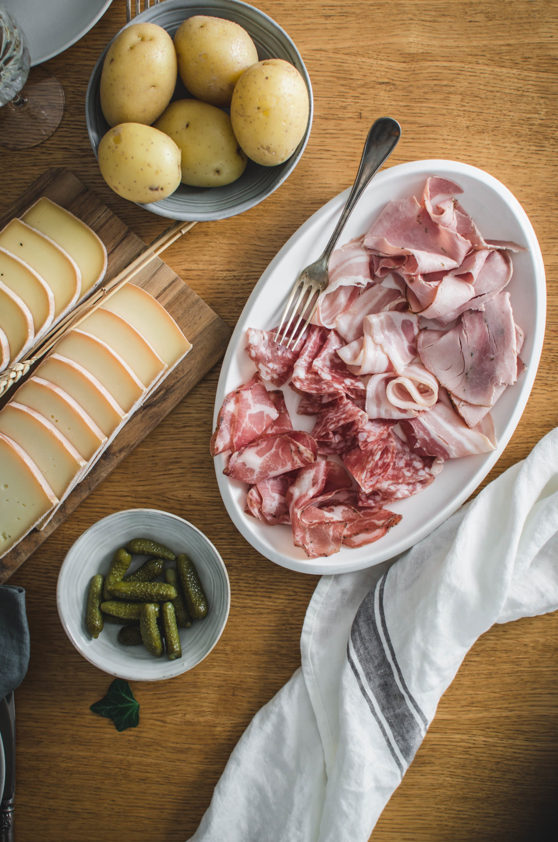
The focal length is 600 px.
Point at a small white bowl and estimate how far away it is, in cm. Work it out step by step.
Location: (98, 563)
Edges: (109, 515), (173, 677)
Apparent size = sqrt((173 - 109)^2 + (677 - 515)^2) = 174 px
Physical size ≈ 13.4 cm
Distance from the camera = focal length * physical size / apparent size = 600 * 13.4 / 174 = 46.2 cm
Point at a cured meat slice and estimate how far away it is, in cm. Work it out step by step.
Location: (446, 434)
Edges: (401, 426), (495, 444)
Apparent size = sqrt((495 - 401)^2 + (444 - 426)^2) = 96 px
Physical size ≈ 7.6 cm
Distance from the camera = focal length * physical size / apparent size = 600 * 7.6 / 96 = 47.5 cm
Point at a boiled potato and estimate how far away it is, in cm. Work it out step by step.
Location: (270, 111)
Edges: (266, 166), (273, 58)
Apparent size = sqrt((273 - 266)^2 + (166 - 58)^2) = 108 px
Physical size ≈ 7.2 cm
Distance from the camera = focal length * physical size / apparent size = 600 * 7.2 / 108 = 40.0 cm
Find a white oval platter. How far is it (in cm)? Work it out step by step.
Location: (504, 412)
Edges: (302, 571), (467, 167)
Apparent size = sqrt((467 - 302)^2 + (571 - 167)^2) = 436 px
Physical size ≈ 34.0 cm
Distance from the camera = focal length * physical size / apparent size = 600 * 34.0 / 436 = 46.8 cm
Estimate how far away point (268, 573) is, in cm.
50.0
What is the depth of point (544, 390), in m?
0.51
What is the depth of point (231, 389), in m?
0.47
